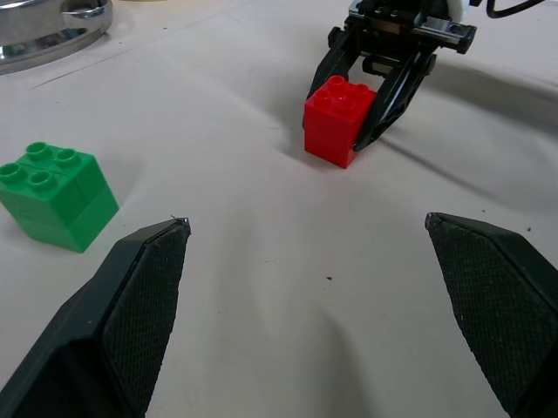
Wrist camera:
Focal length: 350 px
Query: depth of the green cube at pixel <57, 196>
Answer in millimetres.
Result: 148 mm
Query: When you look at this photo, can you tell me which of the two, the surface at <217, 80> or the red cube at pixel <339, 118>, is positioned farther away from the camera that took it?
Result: the surface at <217, 80>
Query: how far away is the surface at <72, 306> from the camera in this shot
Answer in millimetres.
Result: 62 mm
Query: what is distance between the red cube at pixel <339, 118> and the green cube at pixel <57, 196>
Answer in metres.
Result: 0.14 m
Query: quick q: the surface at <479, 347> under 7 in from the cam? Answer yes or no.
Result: yes
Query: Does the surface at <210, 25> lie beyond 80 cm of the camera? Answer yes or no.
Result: no
